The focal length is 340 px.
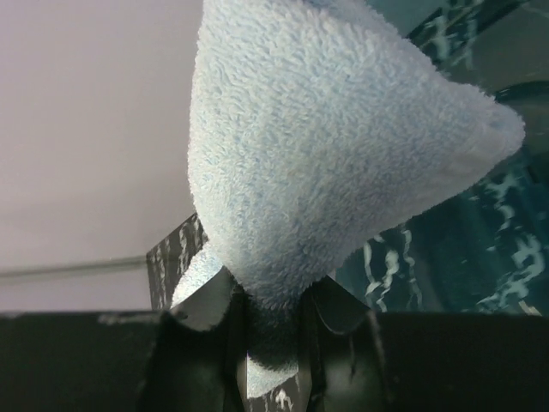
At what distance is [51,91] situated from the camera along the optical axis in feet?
0.870

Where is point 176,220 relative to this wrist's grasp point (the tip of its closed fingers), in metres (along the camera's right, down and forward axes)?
(-0.204, 0.002, 0.532)

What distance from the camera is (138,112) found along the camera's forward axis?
0.318m

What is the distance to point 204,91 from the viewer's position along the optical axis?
9.1 centimetres

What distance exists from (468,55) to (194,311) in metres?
0.275

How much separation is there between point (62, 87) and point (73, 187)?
0.209m

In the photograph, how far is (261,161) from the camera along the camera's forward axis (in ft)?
0.289

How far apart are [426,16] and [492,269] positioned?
207 millimetres

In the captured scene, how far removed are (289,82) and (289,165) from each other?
0.020 meters

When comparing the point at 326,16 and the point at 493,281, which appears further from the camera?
the point at 493,281

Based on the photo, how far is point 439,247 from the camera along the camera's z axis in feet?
0.886

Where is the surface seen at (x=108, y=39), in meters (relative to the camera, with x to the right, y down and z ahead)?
(-0.118, -0.118, 0.232)

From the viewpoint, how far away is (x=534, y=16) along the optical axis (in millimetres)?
218

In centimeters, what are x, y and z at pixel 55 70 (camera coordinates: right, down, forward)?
(-16.5, -10.3, 24.6)

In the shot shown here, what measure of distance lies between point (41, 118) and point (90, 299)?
679mm

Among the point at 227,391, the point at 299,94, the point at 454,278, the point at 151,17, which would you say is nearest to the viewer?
the point at 227,391

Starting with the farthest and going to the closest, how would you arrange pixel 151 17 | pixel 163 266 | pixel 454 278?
pixel 163 266
pixel 454 278
pixel 151 17

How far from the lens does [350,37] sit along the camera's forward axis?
0.263ft

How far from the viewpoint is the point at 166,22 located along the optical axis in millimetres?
229

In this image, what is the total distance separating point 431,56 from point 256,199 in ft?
0.838

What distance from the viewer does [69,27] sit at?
215 millimetres

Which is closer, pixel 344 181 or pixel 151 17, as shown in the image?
pixel 344 181

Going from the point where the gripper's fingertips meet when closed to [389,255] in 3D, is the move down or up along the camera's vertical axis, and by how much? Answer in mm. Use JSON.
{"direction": "down", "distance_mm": 23}

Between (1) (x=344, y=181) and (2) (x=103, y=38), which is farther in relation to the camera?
(2) (x=103, y=38)

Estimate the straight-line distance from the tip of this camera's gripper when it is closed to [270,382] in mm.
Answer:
53

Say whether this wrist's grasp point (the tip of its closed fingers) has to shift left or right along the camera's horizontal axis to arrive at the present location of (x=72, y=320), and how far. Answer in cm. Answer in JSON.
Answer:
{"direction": "left", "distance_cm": 1.9}

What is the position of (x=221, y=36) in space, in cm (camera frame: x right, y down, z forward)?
(-1.5, -4.5, 8.6)
